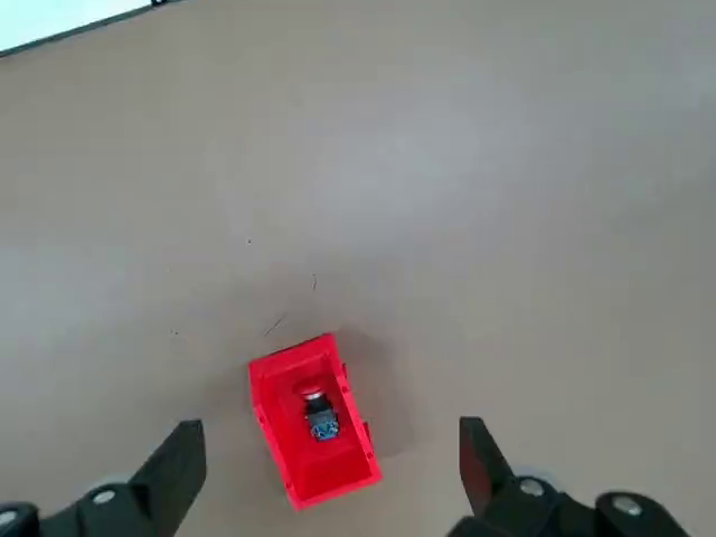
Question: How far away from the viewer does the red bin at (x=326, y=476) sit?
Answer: around 56.6 centimeters

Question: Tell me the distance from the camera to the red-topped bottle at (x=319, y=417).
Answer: around 56.6 centimeters

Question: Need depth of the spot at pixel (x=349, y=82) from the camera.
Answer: around 52.9 centimeters

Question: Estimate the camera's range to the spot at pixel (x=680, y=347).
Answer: around 58.7 centimeters

